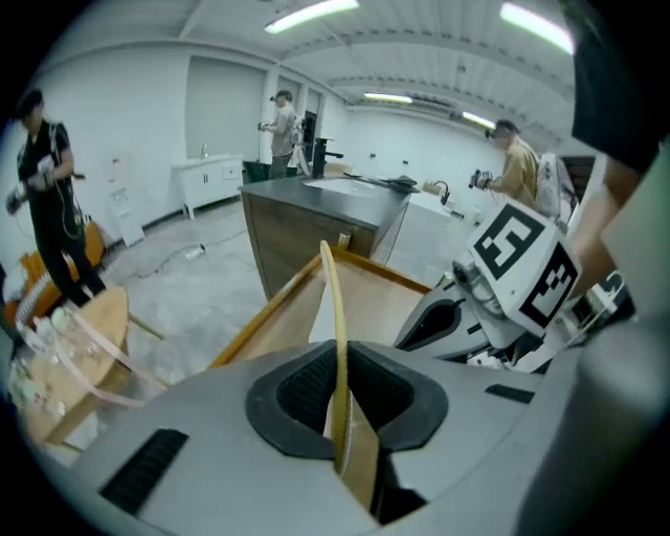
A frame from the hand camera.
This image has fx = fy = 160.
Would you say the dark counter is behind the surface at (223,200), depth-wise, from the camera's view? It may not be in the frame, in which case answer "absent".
no
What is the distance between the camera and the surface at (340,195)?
439 millimeters
